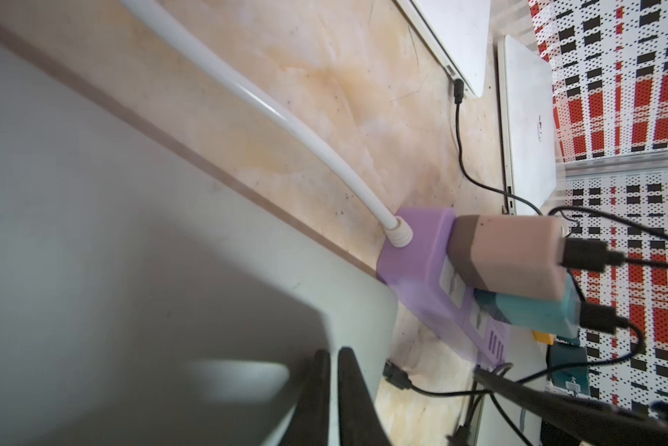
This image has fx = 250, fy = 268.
[request] I'm trying to aim at the purple power strip at 416,270 — tell me the sideways and up/down shift.
[reply] Go 4.4 cm to the right and 0.9 cm up.
[request] Estimate the distance from the camera to the purple power strip at 416,270.
[reply] Maybe 12.8 cm.
